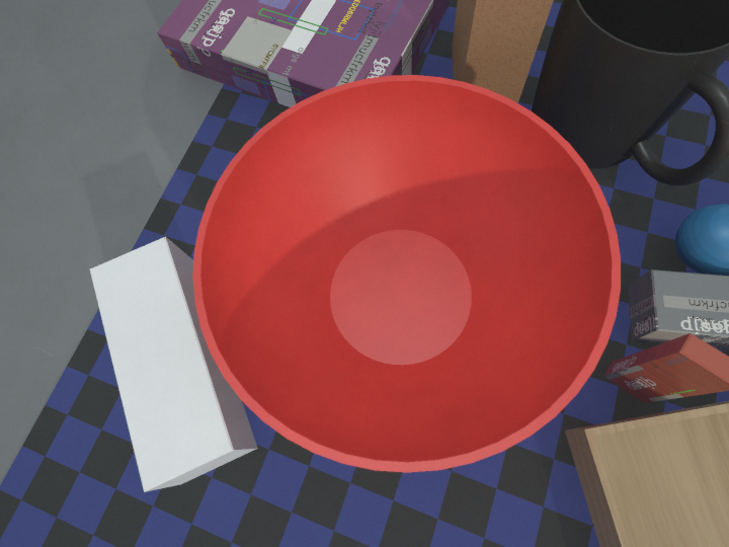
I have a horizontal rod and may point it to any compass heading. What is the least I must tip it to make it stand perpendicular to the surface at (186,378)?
90°
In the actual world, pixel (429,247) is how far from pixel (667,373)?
14.7 centimeters
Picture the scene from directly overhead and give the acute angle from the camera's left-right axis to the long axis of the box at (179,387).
66°
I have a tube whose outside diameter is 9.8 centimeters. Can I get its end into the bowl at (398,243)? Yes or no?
Yes
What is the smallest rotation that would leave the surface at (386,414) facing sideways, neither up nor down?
36°
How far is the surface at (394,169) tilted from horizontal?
52°
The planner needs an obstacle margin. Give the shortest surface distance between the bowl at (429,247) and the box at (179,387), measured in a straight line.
3.2 centimeters
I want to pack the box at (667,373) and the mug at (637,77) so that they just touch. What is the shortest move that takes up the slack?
10.1 centimeters
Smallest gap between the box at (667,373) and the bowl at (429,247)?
3.1 centimeters
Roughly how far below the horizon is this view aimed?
70°
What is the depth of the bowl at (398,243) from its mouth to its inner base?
8.2 centimeters
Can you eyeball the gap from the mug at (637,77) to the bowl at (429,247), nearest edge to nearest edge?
4.5 centimeters
